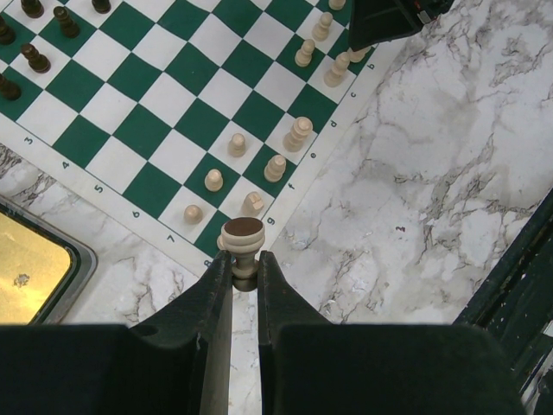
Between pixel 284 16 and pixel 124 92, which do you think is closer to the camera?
pixel 124 92

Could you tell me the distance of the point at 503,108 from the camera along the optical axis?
39.0 centimetres

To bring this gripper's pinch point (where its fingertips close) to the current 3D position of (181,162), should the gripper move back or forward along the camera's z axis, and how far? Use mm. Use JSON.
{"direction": "forward", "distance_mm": 179}

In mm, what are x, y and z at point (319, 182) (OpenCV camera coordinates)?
(39, -22, 346)

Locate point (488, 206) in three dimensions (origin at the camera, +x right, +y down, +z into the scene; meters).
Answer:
(0.207, -0.001, 0.370)

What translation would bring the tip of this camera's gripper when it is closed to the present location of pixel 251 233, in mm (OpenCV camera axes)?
(3, -11, -15)

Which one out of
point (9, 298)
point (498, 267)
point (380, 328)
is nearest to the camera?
point (380, 328)

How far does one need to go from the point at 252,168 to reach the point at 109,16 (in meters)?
0.193

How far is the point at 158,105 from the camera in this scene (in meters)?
0.332

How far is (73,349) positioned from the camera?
0.106 ft

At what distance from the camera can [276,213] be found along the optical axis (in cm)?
33.4

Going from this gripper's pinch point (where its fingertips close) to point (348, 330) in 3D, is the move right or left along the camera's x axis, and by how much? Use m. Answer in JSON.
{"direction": "right", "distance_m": 0.018}

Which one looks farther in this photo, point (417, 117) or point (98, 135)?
point (417, 117)

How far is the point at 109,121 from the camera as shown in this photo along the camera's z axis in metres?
0.323

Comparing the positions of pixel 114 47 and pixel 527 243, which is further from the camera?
pixel 527 243

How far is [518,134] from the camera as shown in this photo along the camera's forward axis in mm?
388

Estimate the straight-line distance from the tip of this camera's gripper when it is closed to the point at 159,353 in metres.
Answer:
0.106

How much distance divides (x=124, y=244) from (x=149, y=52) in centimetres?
17.5

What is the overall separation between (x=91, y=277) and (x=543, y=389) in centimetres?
41.3

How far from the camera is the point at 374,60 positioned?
1.227 feet

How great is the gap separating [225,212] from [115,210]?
0.093 metres

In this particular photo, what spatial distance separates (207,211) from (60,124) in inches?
5.80

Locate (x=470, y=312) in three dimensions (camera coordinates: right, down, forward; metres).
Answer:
(0.179, 0.097, 0.349)

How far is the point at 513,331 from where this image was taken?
352 millimetres

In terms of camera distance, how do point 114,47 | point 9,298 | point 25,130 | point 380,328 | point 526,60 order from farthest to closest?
point 526,60, point 114,47, point 25,130, point 9,298, point 380,328

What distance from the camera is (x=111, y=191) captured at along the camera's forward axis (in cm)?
31.3

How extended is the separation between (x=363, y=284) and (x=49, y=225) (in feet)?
0.893
